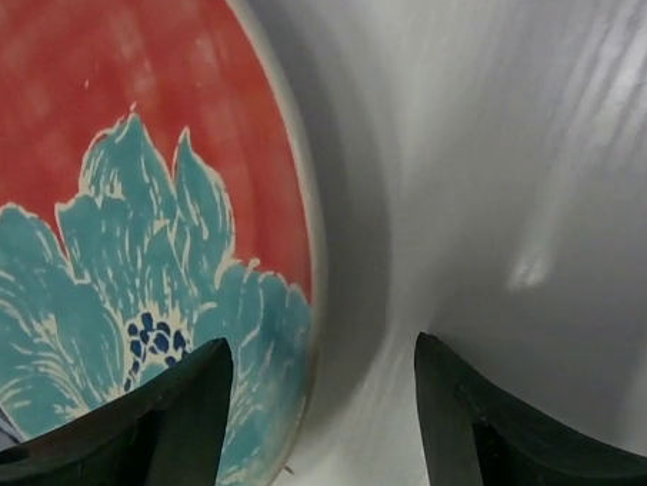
Say which is more distant from the camera: pixel (530, 182) or pixel (197, 150). Answer: pixel (197, 150)
Tell me: pixel (42, 196) or pixel (512, 177), which is nearer the camera? Answer: pixel (512, 177)
Quick one: depth of pixel (112, 227)? Answer: around 8.2 inches
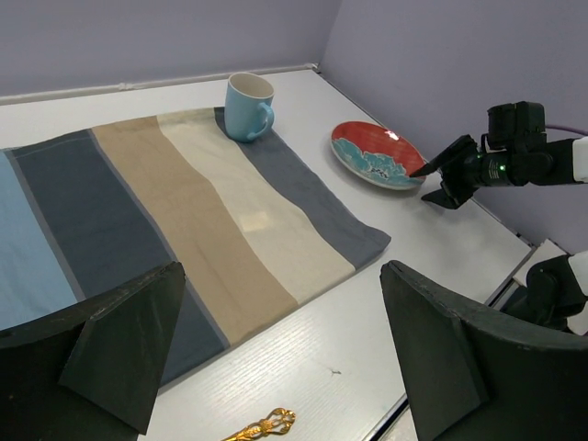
Say which is more distant from the camera: pixel (93, 96) or pixel (193, 87). Answer: pixel (193, 87)
Tell me: pixel (263, 251) or pixel (47, 267), which is nearer the camera? Answer: pixel (47, 267)
Quick one: depth of pixel (316, 170)? Answer: around 26.8 inches
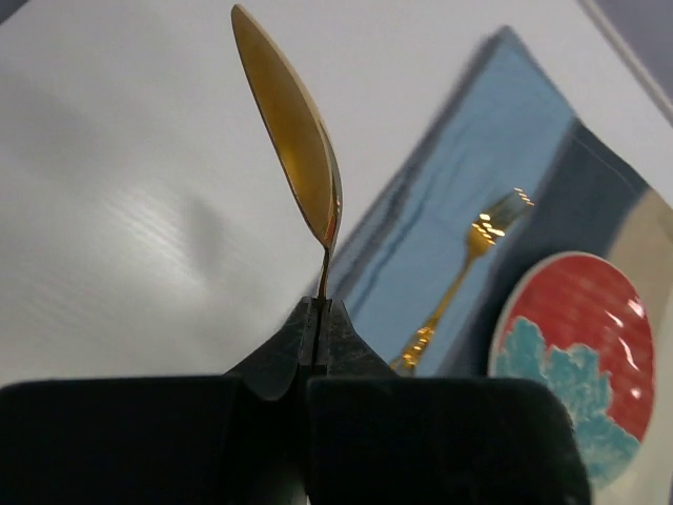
Say which is more distant from the camera: pixel (570, 61) or pixel (3, 248). Answer: pixel (570, 61)
Tell me: pixel (638, 311) or pixel (121, 46), which is nearer the camera? Answer: pixel (121, 46)
Quick one: depth of pixel (351, 275)? Answer: around 11.9 inches
